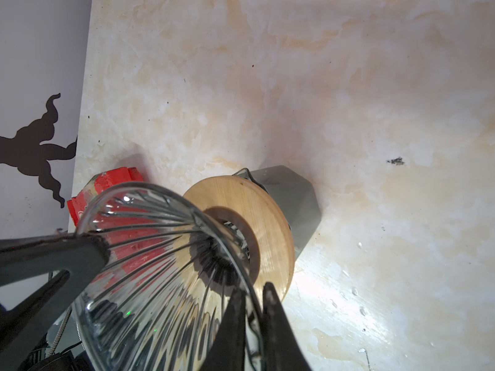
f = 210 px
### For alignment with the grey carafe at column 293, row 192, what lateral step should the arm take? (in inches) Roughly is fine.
right by 2 inches

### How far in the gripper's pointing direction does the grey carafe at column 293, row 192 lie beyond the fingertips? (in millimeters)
138 millimeters

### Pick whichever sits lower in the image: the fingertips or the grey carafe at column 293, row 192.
the fingertips

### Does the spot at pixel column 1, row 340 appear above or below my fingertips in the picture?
below

